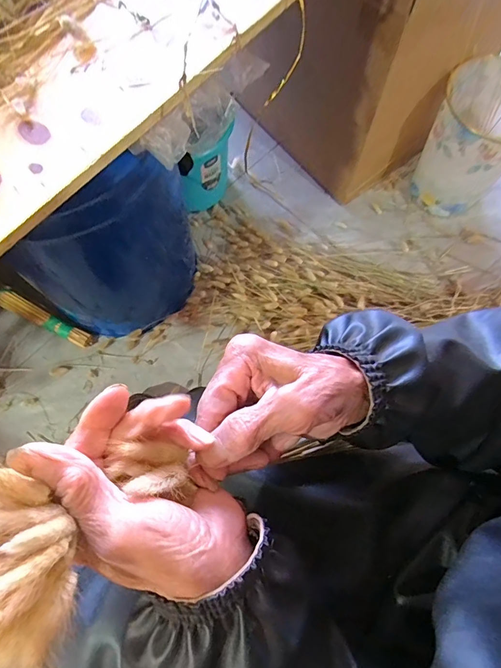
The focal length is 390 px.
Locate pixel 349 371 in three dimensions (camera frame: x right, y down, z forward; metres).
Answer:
(0.061, 0.025, 0.240)

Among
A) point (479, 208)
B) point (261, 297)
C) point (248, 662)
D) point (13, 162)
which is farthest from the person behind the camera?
point (479, 208)

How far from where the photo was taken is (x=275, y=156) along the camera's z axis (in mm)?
1111

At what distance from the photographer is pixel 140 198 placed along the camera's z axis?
65.0 cm

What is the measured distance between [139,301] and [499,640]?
80.0 cm

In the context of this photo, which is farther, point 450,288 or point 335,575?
point 450,288

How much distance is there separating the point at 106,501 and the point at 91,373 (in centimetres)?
75.1

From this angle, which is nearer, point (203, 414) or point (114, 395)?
point (114, 395)

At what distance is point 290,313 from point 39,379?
582 mm

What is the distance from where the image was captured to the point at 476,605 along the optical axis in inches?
7.62

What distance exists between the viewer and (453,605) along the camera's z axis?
20.4 cm

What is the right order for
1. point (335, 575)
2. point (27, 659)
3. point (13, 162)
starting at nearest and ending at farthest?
point (27, 659)
point (335, 575)
point (13, 162)

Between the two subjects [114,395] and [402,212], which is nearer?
[114,395]

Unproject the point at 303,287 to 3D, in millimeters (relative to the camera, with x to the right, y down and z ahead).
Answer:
(119, -97, 902)

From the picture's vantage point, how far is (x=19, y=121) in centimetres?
45.3

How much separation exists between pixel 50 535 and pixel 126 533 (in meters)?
0.032

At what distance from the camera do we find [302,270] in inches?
35.63

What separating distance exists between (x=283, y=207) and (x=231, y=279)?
0.265 meters

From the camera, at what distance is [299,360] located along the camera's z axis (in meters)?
0.237

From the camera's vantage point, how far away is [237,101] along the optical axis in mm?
1101

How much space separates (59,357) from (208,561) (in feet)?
2.639

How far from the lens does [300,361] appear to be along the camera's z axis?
0.236m

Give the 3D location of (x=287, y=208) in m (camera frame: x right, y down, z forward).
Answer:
(0.093, -0.306, 1.032)
